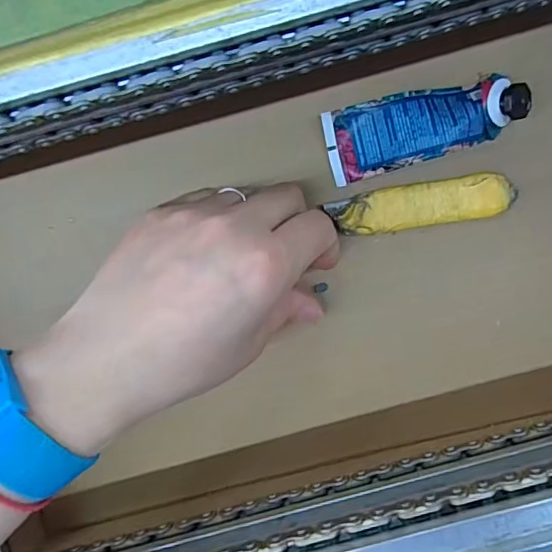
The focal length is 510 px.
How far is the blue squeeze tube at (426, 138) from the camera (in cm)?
25.1
